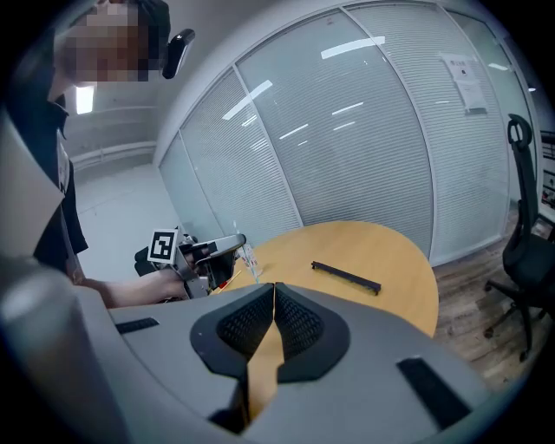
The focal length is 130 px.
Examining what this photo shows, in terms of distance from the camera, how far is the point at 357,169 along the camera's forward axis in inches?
31.48

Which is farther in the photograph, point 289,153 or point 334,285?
point 289,153

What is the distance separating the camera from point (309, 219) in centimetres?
111.2

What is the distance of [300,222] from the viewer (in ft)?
3.709

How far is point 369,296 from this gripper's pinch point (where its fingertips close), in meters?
0.362

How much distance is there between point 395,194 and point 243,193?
1307 mm

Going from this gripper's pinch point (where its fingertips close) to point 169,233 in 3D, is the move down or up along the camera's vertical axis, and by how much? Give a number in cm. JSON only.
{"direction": "up", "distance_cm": 2.7}

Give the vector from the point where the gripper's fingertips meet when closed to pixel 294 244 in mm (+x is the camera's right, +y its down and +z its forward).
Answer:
(105, 91, 679)

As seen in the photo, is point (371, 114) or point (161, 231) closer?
point (161, 231)

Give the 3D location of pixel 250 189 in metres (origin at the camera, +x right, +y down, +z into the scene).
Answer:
(-0.272, -0.299, 1.241)

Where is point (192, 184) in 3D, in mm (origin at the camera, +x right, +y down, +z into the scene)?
(-1200, -503, 1611)

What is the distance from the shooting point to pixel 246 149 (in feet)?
3.564

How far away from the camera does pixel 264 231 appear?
136.6cm

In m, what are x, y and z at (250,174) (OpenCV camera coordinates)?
(-0.261, -0.426, 1.175)

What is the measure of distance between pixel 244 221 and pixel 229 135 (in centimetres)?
90.2

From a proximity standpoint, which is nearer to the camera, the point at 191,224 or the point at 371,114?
the point at 371,114

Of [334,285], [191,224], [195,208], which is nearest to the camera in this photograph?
[334,285]

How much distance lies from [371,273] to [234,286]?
1.938 feet

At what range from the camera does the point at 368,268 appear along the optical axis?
0.388 meters

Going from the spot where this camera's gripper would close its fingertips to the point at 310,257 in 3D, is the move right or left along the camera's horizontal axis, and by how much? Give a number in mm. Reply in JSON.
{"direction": "right", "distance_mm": 160}

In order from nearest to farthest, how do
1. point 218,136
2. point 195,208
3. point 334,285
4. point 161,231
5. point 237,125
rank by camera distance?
1. point 161,231
2. point 334,285
3. point 237,125
4. point 218,136
5. point 195,208

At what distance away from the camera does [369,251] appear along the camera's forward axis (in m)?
0.455

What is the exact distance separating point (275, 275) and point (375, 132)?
3.447 ft

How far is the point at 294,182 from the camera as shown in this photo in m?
1.036

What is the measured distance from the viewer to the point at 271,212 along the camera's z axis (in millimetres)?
1238

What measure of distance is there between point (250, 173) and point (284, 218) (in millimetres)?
529

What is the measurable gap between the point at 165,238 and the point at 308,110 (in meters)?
1.078
